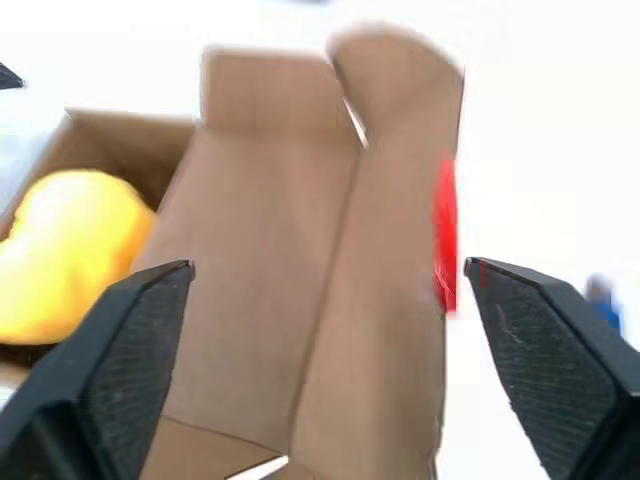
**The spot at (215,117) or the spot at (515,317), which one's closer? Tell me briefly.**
It's the spot at (515,317).

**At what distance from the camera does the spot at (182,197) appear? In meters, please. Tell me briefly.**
0.205 m.

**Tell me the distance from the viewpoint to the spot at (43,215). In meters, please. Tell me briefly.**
Its depth is about 0.197 m.

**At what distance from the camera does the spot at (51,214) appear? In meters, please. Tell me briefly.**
Roughly 0.198 m.

